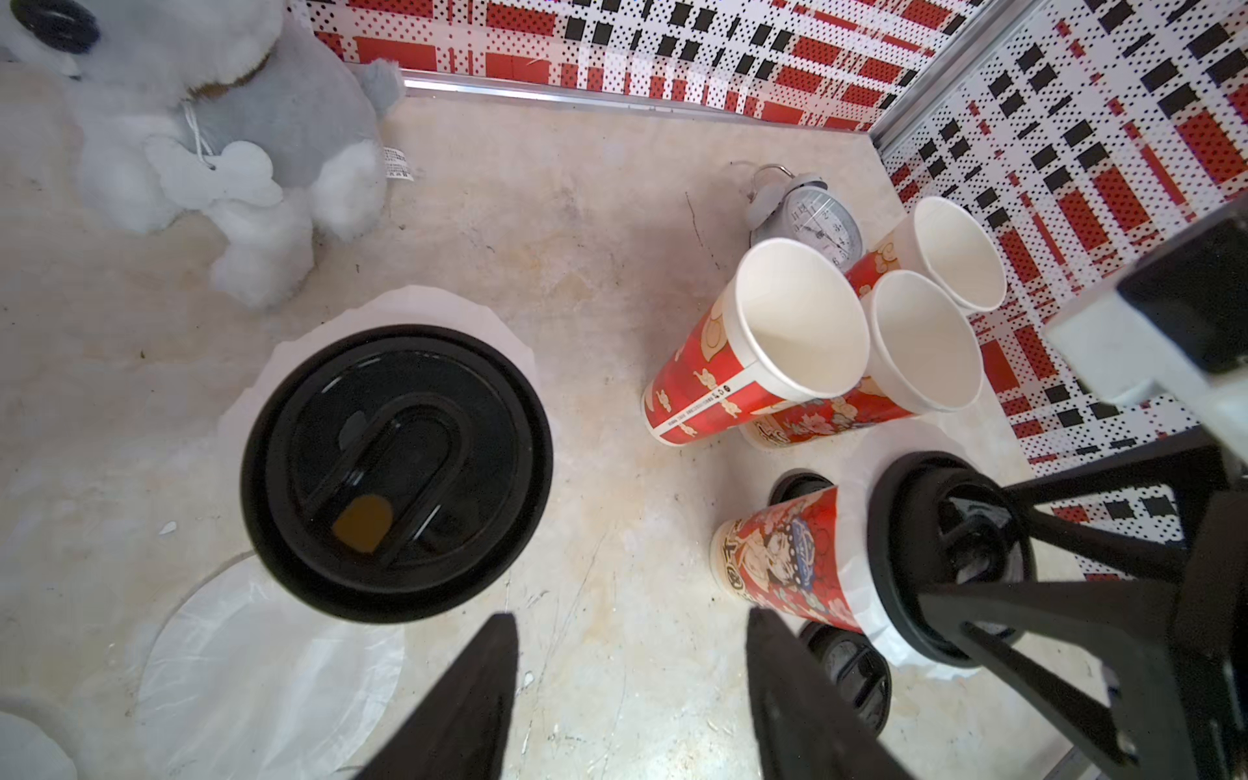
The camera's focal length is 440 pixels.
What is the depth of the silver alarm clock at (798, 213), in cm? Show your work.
Real span ≈ 12.6 cm
Opposite edges: (751, 200), (858, 230)
Apparent span = √((858 − 751)² + (230 − 200)²) = 111 px
Distance = focal length × real span / apparent span = 440 × 12.6 / 111 = 49.9 cm
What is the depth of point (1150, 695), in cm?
10.9
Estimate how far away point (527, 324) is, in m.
0.36
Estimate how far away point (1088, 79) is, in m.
0.50
